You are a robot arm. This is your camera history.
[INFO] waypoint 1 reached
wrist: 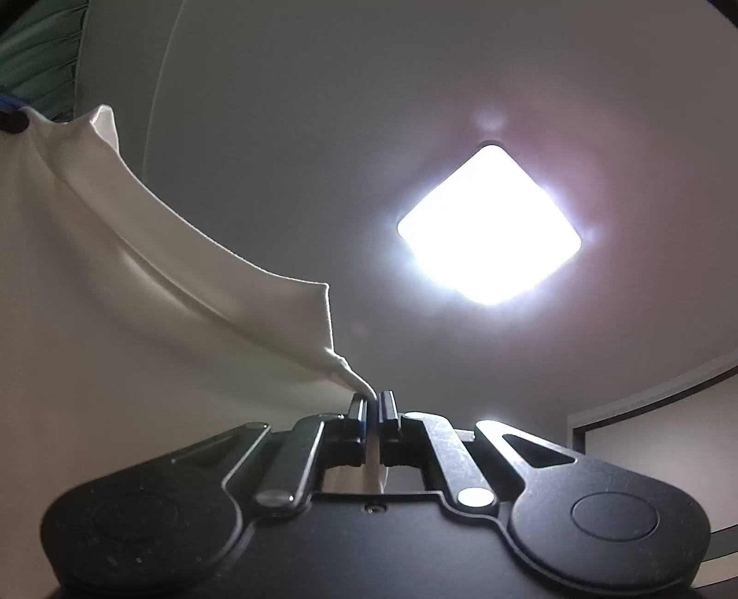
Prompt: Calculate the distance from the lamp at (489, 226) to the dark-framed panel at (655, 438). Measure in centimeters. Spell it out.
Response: one hundred ninety-six centimetres

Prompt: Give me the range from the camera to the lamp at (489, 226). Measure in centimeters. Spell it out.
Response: one hundred two centimetres

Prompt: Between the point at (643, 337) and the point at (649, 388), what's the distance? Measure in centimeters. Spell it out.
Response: sixty-three centimetres

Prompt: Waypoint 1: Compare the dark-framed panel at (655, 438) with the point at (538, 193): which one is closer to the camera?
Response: the point at (538, 193)

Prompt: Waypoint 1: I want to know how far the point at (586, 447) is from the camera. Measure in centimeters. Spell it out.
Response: one hundred ninety-eight centimetres

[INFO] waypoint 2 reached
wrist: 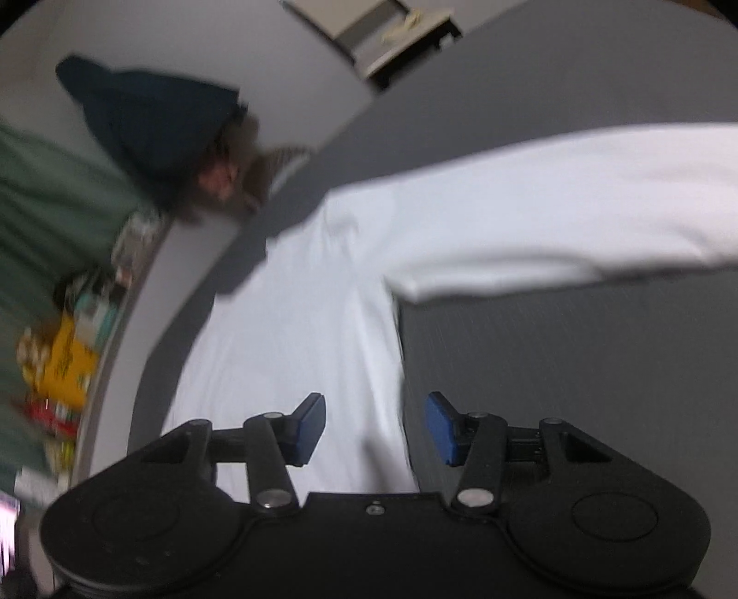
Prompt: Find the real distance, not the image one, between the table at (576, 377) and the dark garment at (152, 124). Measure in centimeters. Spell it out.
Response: one hundred forty-two centimetres

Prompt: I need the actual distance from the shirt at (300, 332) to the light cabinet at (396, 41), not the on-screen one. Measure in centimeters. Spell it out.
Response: one hundred seventeen centimetres

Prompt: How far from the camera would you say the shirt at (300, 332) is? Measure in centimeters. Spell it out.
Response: twenty-nine centimetres

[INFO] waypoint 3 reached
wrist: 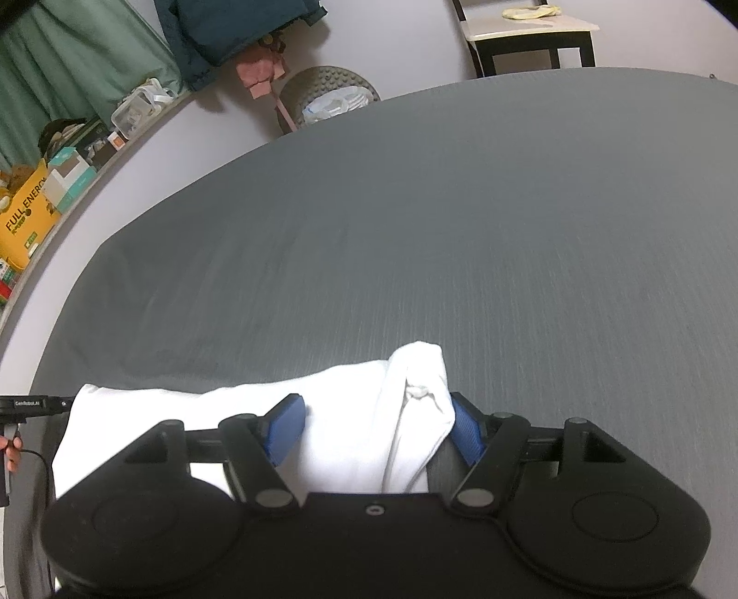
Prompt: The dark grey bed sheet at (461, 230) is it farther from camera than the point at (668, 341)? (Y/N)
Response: Y

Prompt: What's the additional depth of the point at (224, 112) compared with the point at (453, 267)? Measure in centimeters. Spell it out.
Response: ninety centimetres

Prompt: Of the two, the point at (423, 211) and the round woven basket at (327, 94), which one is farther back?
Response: the round woven basket at (327, 94)

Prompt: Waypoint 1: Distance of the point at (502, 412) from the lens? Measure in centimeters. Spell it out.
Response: two hundred eleven centimetres

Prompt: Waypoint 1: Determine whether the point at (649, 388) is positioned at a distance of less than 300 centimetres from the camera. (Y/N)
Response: Y

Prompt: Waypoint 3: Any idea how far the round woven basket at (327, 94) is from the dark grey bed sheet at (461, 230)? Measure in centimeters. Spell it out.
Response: one hundred thirty-four centimetres

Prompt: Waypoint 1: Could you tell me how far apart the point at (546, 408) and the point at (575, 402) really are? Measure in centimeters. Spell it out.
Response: twenty centimetres

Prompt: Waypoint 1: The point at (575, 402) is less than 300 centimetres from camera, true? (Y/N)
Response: Y

